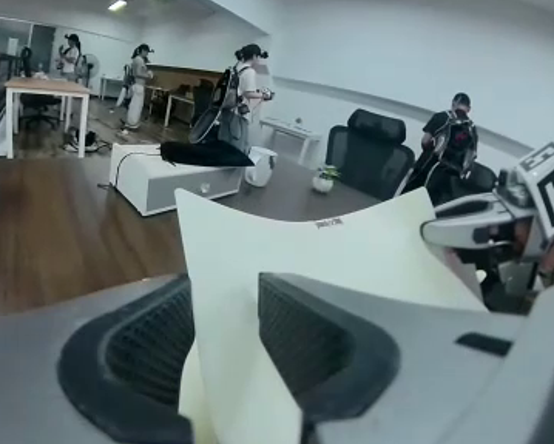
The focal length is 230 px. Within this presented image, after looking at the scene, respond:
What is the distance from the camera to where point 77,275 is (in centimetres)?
19.9

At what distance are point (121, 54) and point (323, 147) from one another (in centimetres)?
476.5

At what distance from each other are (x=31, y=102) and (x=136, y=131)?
1683mm

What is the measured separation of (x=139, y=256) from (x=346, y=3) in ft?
12.35

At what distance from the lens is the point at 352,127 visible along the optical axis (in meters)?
1.35

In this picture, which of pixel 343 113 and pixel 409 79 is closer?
pixel 409 79

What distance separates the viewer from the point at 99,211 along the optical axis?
293mm

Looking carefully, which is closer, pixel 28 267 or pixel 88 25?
pixel 28 267

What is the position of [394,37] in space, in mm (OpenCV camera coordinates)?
(1600, -2133, 2243)

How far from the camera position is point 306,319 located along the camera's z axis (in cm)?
9.1

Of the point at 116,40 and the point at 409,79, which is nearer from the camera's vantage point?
the point at 409,79

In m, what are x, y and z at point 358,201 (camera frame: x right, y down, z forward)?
(0.272, -0.062, 0.782)

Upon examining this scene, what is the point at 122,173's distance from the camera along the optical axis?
13.06 inches

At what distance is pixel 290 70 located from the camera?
3.00 m

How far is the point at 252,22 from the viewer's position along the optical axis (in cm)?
248.2

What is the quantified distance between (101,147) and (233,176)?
103.61 inches

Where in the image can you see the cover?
(344, 259)

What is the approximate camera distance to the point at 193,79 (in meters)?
3.88
